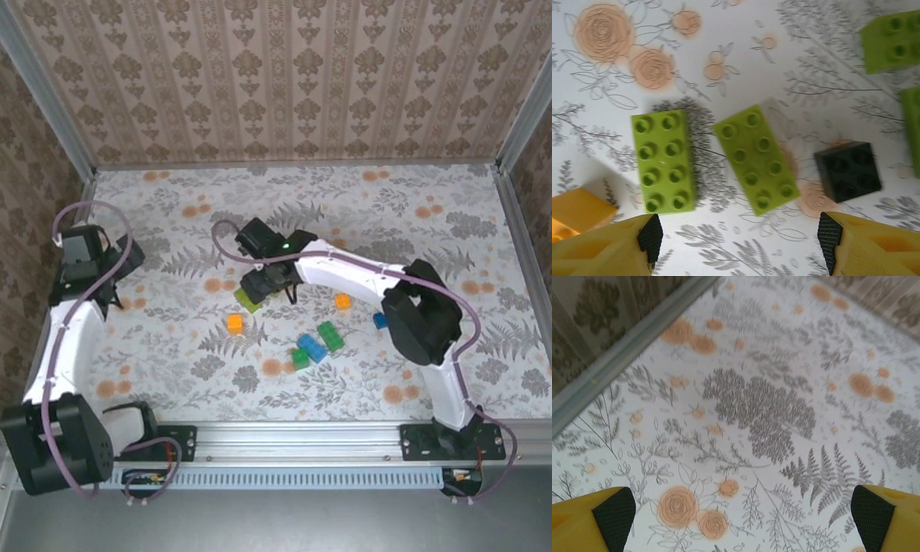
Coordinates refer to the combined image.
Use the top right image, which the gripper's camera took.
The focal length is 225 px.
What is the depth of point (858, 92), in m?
0.156
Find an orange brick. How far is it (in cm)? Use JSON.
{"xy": [578, 212], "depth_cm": 13.2}
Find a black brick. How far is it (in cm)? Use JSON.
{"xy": [848, 170], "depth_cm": 13.8}
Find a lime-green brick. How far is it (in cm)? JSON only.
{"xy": [662, 161], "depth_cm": 13.6}
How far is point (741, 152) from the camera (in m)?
0.137
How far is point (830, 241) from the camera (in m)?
0.084
